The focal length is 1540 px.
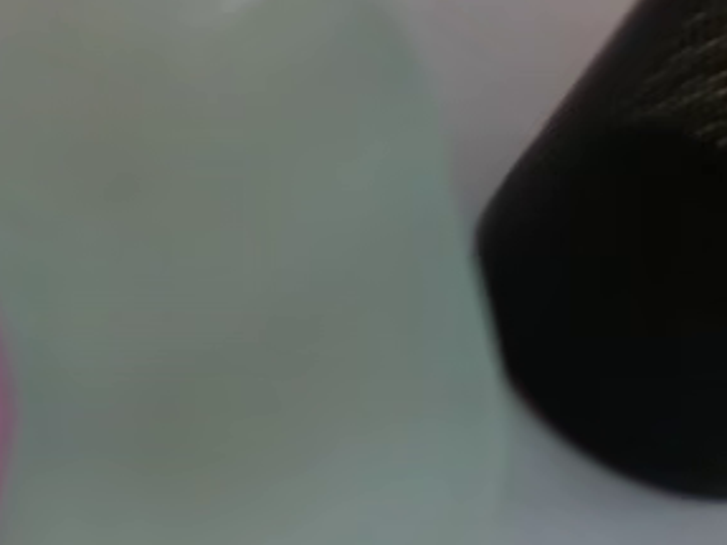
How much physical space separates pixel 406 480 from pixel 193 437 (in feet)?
0.12

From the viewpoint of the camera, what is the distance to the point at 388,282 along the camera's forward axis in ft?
0.75

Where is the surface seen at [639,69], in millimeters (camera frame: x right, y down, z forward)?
(42, -31, 250)

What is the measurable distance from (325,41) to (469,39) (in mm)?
84

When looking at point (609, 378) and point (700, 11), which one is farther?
point (609, 378)

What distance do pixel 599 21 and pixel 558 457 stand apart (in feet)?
0.35

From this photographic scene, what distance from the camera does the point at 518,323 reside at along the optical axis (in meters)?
0.28

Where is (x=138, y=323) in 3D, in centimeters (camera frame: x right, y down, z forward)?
(-3.7, 0.8, 25.4)

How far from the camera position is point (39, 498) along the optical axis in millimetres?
236

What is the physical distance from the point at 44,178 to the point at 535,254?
0.09m

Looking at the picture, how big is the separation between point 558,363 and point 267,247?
0.06 meters

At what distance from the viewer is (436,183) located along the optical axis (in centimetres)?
23.1

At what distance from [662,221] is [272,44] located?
0.219 feet

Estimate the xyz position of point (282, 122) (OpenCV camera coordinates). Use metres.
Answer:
(-0.013, -0.024, 0.248)

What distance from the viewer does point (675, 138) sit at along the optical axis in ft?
0.79

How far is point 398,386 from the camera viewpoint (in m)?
0.22

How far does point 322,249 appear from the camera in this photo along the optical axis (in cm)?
23.9

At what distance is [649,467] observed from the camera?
27.5 centimetres

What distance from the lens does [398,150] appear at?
23.6cm

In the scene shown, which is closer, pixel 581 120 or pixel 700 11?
pixel 700 11
